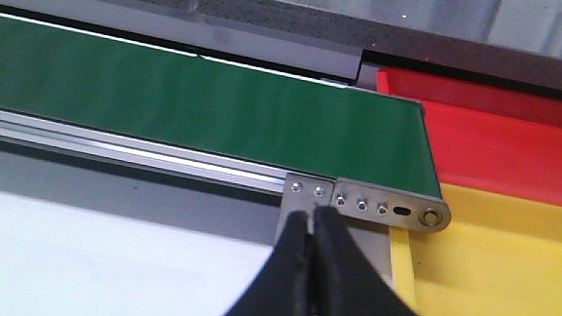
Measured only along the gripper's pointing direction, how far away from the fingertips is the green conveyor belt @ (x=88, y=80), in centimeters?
approximately 27.1 centimeters

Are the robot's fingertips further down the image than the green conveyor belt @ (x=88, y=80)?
yes

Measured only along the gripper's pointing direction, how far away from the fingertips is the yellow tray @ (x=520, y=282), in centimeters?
approximately 20.0 centimeters

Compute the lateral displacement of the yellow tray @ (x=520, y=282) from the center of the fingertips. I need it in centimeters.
15.5 centimeters right

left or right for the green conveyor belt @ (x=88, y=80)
left

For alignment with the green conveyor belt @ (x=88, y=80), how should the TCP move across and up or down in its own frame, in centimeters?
18.1 centimeters left and 3.8 centimeters down

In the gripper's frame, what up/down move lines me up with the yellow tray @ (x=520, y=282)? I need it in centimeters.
17.4 centimeters down

